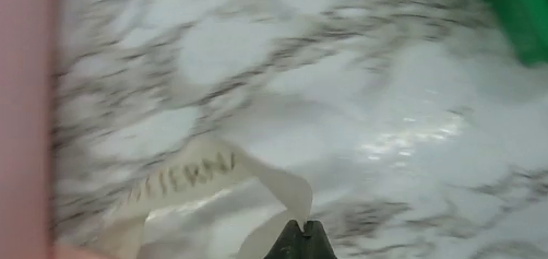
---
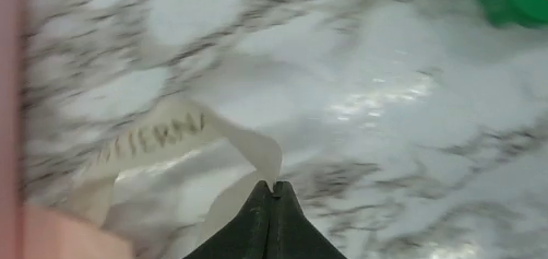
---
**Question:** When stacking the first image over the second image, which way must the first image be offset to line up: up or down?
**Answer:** Up

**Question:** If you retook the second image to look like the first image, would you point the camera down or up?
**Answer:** Up

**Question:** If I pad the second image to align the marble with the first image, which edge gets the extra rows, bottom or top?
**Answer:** Top

